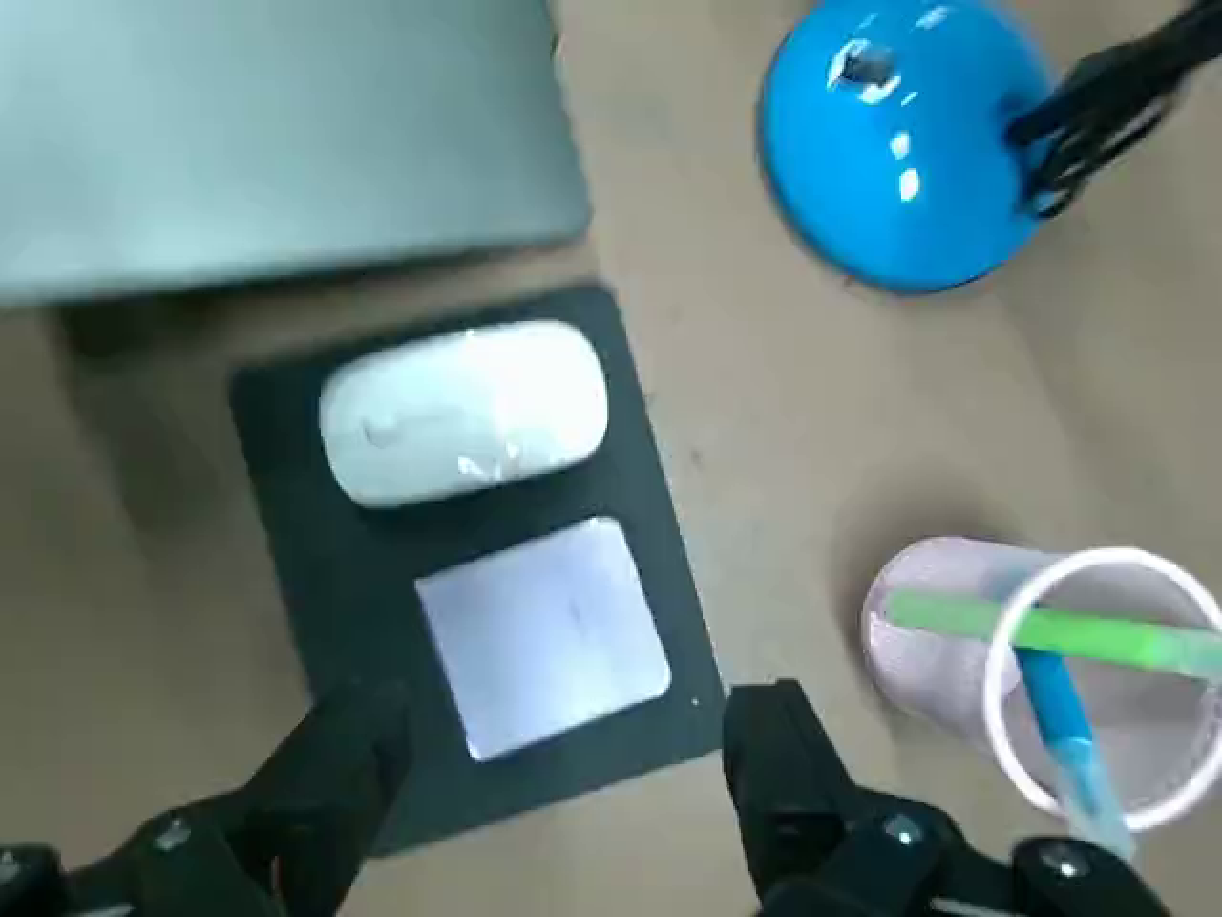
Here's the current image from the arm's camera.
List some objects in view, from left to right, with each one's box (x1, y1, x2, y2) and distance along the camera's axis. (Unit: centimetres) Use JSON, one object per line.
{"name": "gray laptop", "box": [0, 0, 590, 304], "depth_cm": 22.7}
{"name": "black mouse pad", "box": [231, 287, 724, 854], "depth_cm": 29.9}
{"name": "white computer mouse", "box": [319, 319, 607, 508], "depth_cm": 28.2}
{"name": "gray laptop", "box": [416, 518, 672, 762], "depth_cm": 30.5}
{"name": "blue lamp base", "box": [760, 0, 1052, 292], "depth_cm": 32.6}
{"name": "clear plastic cup", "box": [861, 537, 1222, 831], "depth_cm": 25.4}
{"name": "green marker", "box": [886, 590, 1222, 680], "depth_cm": 24.4}
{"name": "blue marker", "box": [1014, 648, 1136, 860], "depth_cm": 22.2}

